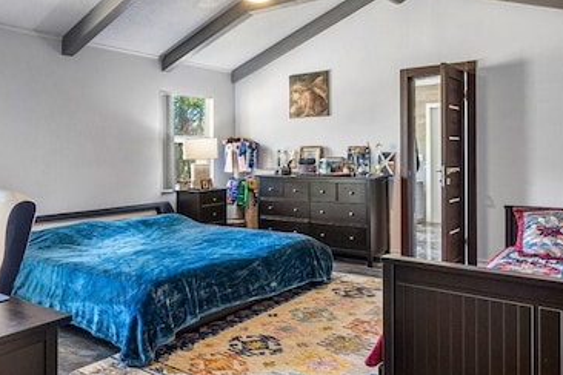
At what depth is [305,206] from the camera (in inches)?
239

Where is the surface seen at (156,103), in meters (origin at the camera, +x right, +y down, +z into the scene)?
(-1.58, -1.06, 6.15)

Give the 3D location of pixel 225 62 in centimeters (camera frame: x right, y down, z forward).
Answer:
(-79, -177, 682)

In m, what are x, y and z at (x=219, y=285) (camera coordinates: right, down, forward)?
(-0.44, 0.69, 3.52)

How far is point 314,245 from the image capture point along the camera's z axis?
460 centimetres

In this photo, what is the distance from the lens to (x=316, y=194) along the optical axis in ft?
19.5

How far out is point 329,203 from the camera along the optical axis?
5.85 m

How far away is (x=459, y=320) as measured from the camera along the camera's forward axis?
1.64 metres

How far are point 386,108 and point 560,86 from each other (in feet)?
6.20

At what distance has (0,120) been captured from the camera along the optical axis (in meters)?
4.68

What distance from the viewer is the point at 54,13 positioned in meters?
4.70

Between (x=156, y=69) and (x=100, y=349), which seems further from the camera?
(x=156, y=69)

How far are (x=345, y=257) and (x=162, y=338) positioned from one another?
10.7 ft

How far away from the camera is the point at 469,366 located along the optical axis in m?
1.62

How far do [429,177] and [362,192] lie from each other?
3.21 metres

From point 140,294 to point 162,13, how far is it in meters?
3.39

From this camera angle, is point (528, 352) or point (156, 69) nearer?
point (528, 352)

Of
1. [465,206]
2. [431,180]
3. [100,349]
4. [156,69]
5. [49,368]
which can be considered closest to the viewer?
[49,368]

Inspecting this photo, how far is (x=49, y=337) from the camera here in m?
1.41

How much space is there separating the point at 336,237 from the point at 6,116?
370cm

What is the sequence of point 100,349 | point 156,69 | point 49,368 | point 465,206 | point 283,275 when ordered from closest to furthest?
point 49,368 < point 100,349 < point 283,275 < point 465,206 < point 156,69

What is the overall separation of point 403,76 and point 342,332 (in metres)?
3.35

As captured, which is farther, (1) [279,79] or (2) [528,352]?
(1) [279,79]
